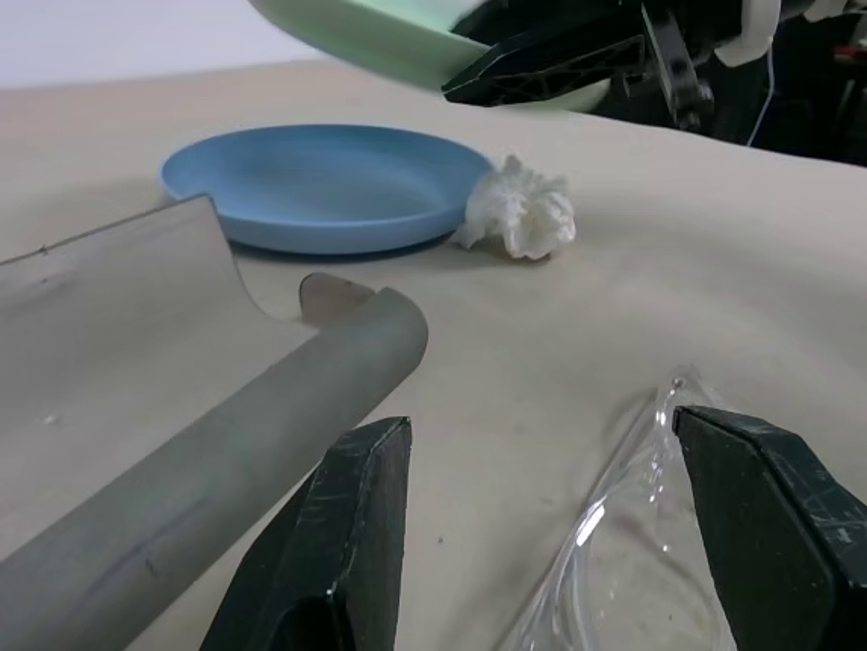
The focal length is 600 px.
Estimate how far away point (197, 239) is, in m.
0.224
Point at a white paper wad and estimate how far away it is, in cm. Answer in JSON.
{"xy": [519, 212], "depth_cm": 29.9}
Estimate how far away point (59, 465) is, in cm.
17.4
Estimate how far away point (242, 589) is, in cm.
6.2
